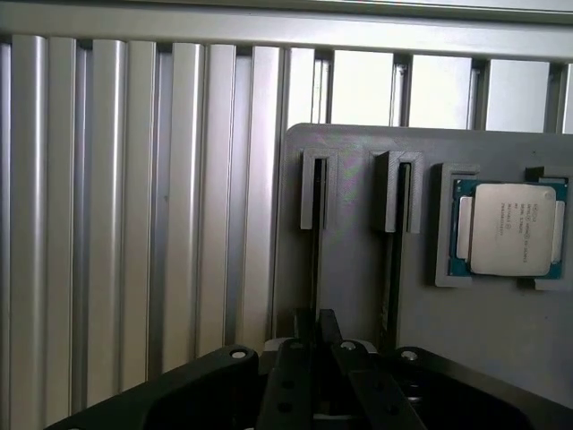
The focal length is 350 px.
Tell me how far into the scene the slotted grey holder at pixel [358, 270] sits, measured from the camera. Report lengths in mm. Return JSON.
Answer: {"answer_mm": 174}
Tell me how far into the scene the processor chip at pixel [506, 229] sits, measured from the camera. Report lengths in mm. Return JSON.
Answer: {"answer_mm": 159}
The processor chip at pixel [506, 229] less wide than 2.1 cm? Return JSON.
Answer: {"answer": false}
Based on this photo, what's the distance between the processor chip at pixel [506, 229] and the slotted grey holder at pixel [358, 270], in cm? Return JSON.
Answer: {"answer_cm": 6.9}
